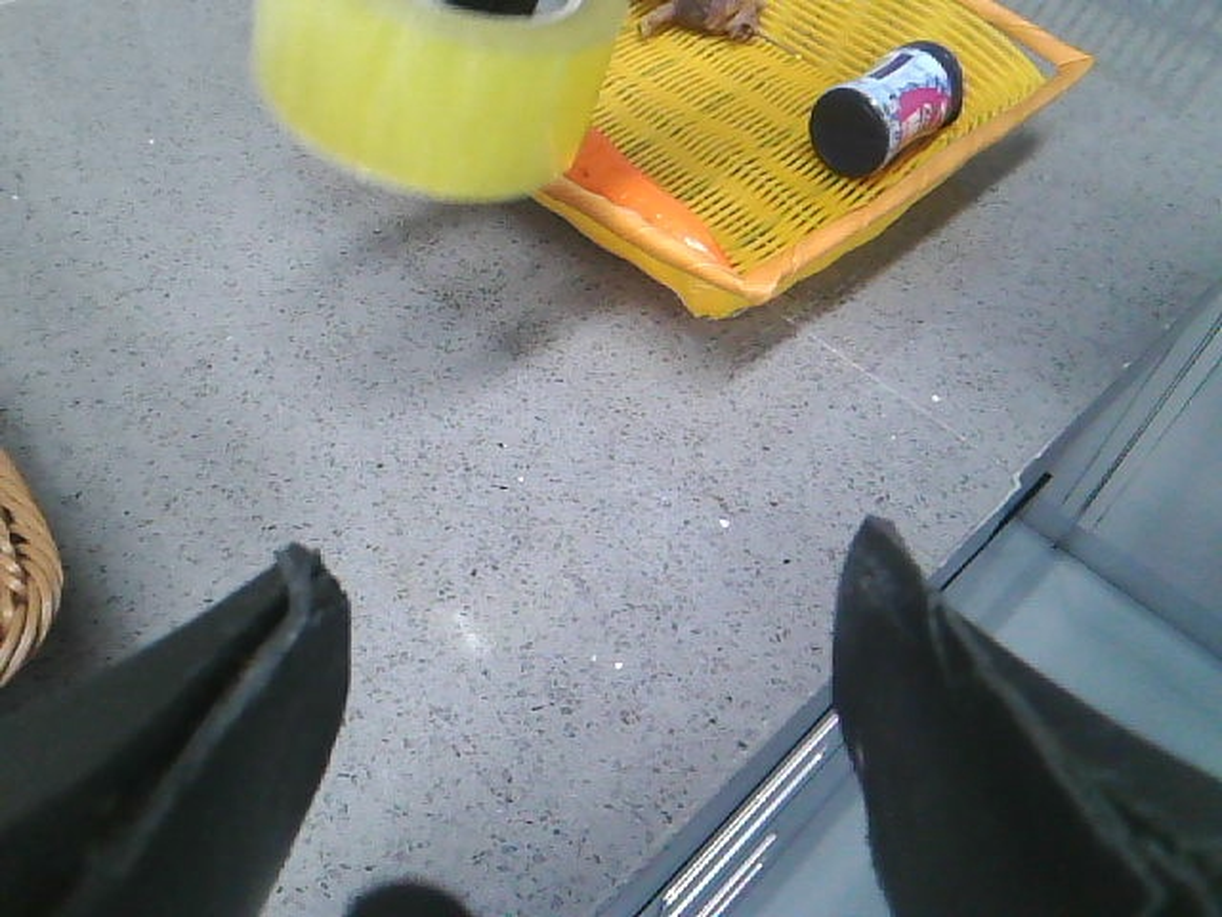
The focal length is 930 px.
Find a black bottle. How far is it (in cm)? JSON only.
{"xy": [884, 109], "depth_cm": 46.1}
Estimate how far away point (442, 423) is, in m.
0.383
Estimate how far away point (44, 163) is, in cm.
48.6
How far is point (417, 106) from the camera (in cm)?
26.2
